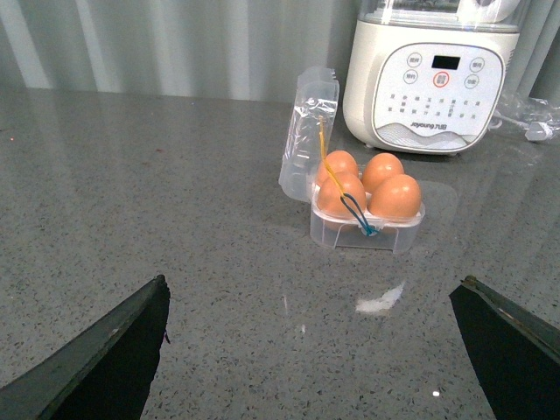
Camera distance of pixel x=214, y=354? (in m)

0.221 m.

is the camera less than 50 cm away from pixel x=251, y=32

No.

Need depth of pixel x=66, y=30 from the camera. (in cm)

69.0 cm.

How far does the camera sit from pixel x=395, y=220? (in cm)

29.8 cm.

